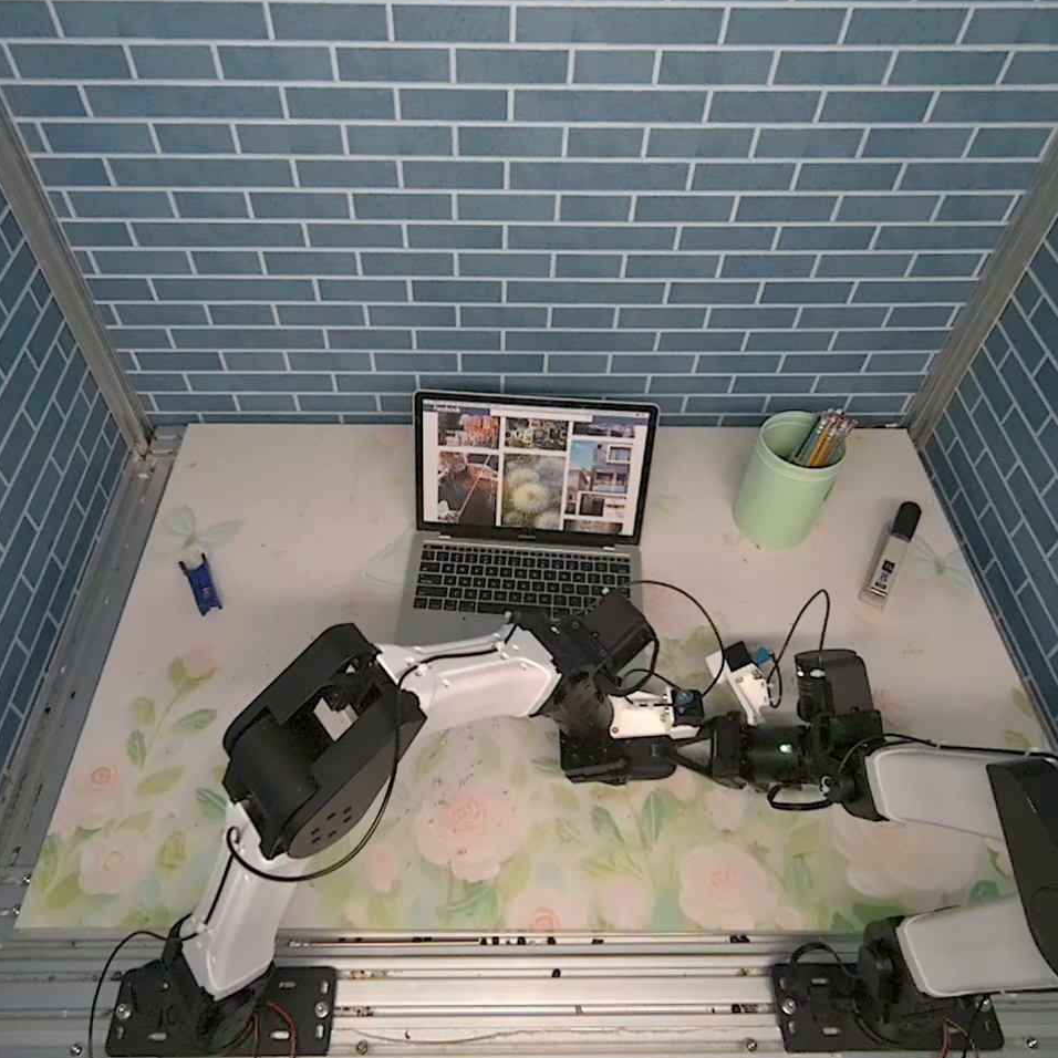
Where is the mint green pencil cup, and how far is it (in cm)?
(780, 504), 105.9 cm
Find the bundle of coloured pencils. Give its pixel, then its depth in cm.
(823, 443), 100.6 cm
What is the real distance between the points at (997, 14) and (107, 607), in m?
1.219
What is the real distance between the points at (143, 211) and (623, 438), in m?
0.647
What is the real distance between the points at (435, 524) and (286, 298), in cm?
36.0
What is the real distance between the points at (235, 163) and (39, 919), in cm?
83.1
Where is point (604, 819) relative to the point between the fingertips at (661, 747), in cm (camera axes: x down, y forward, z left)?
7.1, -1.8, 6.4
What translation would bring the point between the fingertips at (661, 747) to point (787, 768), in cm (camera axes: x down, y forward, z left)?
-0.8, -9.5, -10.3
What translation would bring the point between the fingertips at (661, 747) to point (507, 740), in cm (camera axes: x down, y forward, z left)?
0.2, 3.3, 16.7
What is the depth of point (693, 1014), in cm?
76.6
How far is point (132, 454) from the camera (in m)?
1.261
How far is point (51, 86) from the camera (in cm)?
87.5
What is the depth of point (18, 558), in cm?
95.4
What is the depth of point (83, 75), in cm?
87.1
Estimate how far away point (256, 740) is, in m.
0.535
